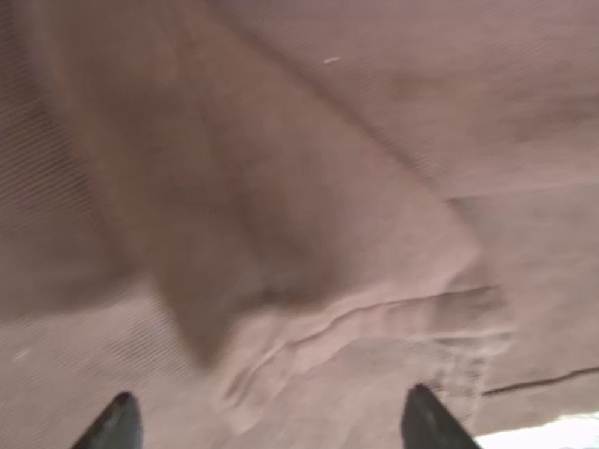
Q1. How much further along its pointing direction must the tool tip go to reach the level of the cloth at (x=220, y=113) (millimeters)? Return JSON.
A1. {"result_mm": 47}

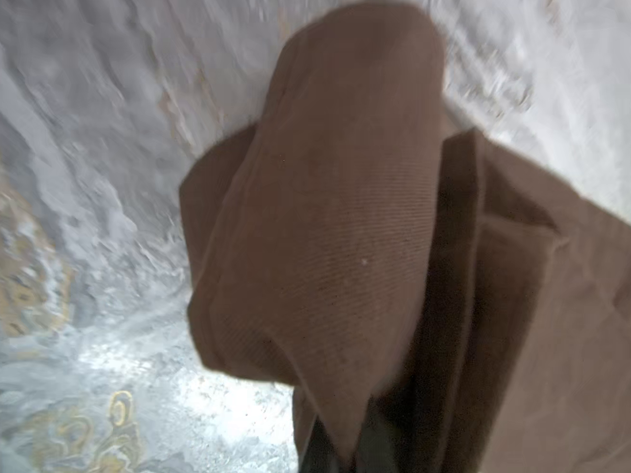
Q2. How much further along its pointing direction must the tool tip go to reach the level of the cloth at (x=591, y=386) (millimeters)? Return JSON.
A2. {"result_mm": 117}

